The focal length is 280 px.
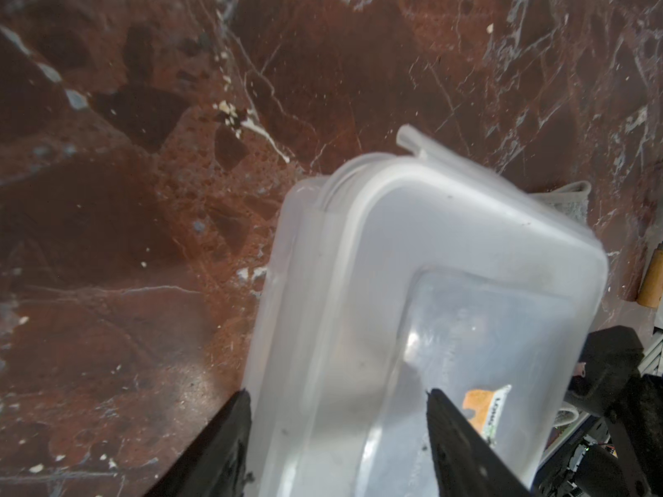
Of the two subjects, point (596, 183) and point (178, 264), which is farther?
point (596, 183)

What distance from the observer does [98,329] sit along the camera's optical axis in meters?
0.124

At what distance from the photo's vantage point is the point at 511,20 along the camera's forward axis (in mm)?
190

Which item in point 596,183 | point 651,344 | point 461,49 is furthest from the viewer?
point 651,344

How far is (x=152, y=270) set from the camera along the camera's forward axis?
0.128 m

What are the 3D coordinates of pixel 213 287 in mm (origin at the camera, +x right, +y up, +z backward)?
(-58, -18, -140)

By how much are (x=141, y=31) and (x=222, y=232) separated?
7.9 centimetres

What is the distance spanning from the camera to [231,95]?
12.7cm

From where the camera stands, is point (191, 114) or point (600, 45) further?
point (600, 45)

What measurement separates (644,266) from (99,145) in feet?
2.081

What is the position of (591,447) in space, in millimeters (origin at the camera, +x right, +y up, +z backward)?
(374, -268, -388)

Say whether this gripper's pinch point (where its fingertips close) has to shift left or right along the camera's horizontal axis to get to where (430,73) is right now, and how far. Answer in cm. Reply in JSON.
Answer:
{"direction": "right", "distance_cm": 5.8}

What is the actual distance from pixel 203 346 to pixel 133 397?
0.117ft

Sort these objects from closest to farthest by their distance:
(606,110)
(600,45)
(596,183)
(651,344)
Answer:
1. (600,45)
2. (606,110)
3. (596,183)
4. (651,344)

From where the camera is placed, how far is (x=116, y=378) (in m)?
0.130

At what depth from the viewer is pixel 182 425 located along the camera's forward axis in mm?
147

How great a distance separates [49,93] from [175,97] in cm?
4.0

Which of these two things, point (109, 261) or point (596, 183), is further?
point (596, 183)

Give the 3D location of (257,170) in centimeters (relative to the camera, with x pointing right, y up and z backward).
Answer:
(-3.6, 3.6, -13.8)

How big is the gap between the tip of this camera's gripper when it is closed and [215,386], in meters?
0.088

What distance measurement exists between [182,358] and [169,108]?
108 mm

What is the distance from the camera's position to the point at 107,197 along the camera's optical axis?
0.380ft

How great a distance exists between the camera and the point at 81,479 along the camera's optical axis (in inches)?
5.21

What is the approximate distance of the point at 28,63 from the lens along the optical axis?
99 millimetres

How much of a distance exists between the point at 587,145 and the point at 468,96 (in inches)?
6.97

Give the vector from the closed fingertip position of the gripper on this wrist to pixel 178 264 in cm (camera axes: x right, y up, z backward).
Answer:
(-7.4, 4.3, -3.6)

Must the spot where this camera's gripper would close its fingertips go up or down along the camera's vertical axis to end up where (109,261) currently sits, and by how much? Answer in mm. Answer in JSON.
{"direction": "up", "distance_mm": 45}
